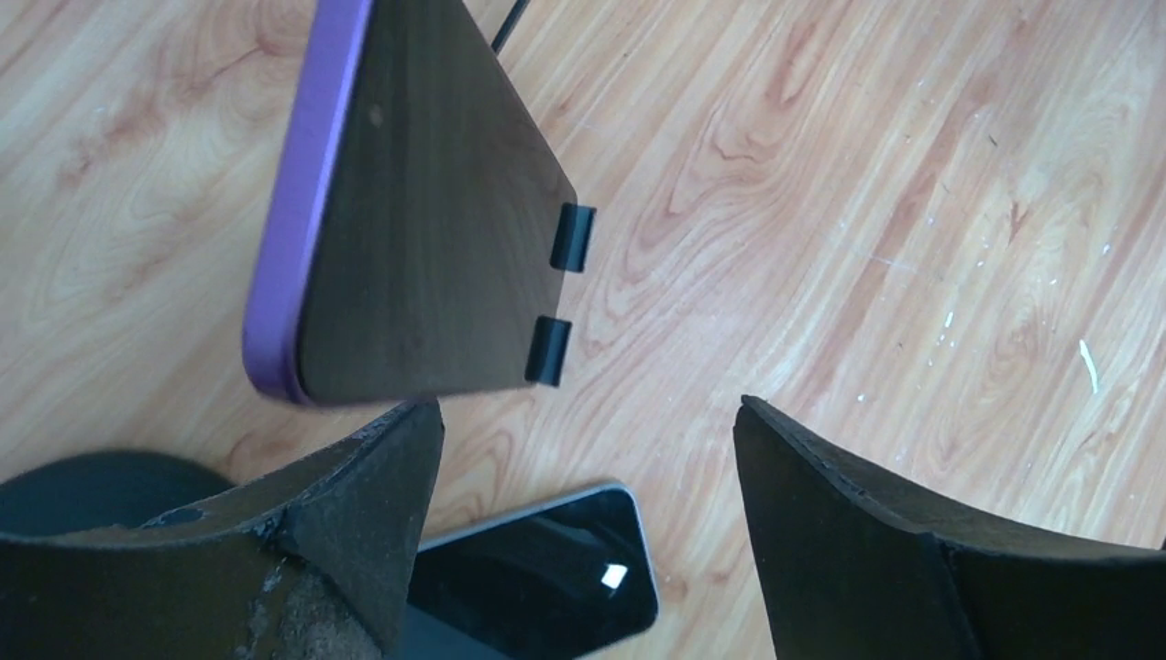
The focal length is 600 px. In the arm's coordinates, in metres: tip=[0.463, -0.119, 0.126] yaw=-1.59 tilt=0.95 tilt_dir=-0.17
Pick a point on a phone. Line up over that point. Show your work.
Phone: at (532, 585)
Where the gripper would land: (545, 391)
Gap right in the picture ≈ 0.002 m
Gap up in the picture ≈ -0.085 m
Picture right, in the arm's axes = (cos(yaw), sin(yaw)) = (cos(-1.59), sin(-1.59)) = (-0.019, -1.000)
Picture up, in the arm's axes = (-sin(yaw), cos(yaw)) = (1.000, -0.019)
Move = gap right · picture right + gap up · picture up = 0.002 · (-0.019, -1.000) + (-0.085) · (1.000, -0.019) = (-0.085, 0.000) m
Target = tip + move = (0.463, -0.119) + (-0.085, 0.000) = (0.378, -0.119) m
Distance to move = √((-0.085)² + 0.000²) = 0.085 m
Lined up already (within 0.02 m)? 0.085 ≥ 0.02, so no
